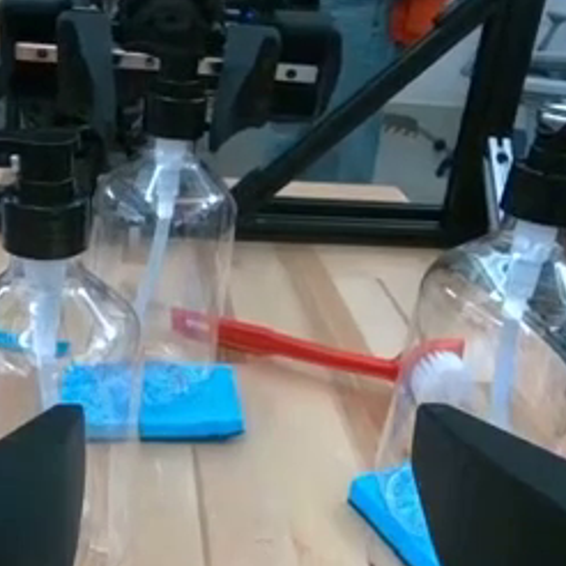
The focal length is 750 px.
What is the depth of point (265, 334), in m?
0.486
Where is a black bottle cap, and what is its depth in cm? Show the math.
Position in the image: (553, 182)
Endpoints: (542, 224), (565, 107)
Apparent size = sqrt((565 - 542)^2 + (224 - 107)^2) = 119 px
Actual size: about 4.2 cm
Distance from the camera = focal length * actual size / apparent size = 750 * 4.2 / 119 = 26.5 cm
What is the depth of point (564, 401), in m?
0.292
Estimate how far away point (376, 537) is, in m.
0.351
